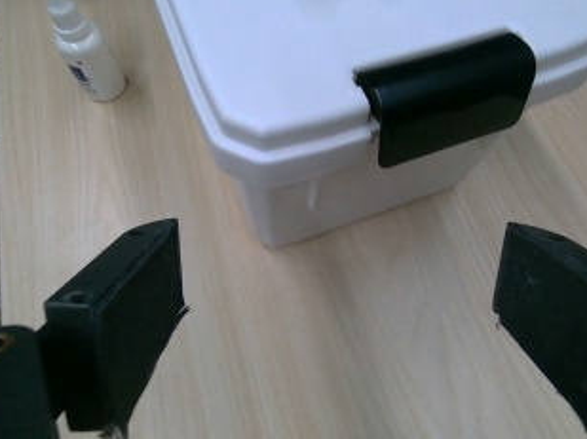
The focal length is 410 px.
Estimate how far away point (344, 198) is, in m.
0.233
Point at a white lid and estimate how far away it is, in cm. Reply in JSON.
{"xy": [274, 40], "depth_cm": 15.4}
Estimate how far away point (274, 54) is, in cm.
15.2
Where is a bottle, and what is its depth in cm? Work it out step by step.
Location: (84, 50)
Edge pixels: (62, 52), (99, 33)
Apparent size = √((99 - 62)² + (52 - 33)²) = 42 px
Real size ≈ 2.7 cm
Depth = focal length · real size / apparent size = 410 · 2.7 / 42 = 26.4 cm
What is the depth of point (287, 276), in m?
0.269
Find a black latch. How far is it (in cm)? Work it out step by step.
Location: (447, 97)
Edge pixels: (440, 53), (465, 139)
Apparent size = √((465 - 440)² + (139 - 53)²) = 90 px
Real size ≈ 3.6 cm
Depth = focal length · real size / apparent size = 410 · 3.6 / 90 = 16.4 cm
